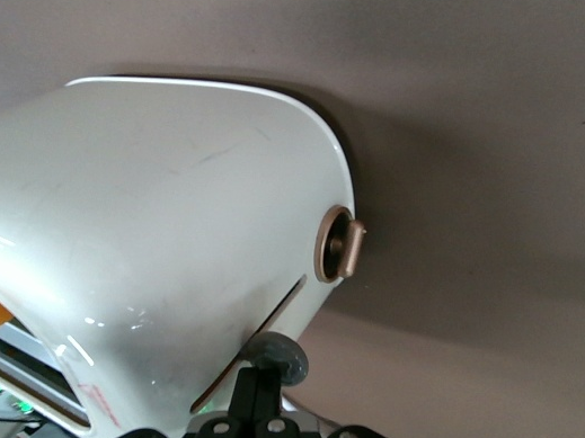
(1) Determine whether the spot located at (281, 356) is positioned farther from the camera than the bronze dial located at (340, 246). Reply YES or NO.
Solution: NO
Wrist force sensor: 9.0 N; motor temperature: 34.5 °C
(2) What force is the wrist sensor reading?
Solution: 9.0 N
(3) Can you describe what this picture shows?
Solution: A glossy white appliance with a copper-coloured knob and a slot with a dark rounded piece stands against a plain, shadowed background, with black gripper parts at the bottom edge.
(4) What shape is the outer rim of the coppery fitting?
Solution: It is round, looking like an oval from this angle.
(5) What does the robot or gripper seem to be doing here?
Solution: It seems to be working close to a glossy white appliance, perhaps to operate one of its controls.
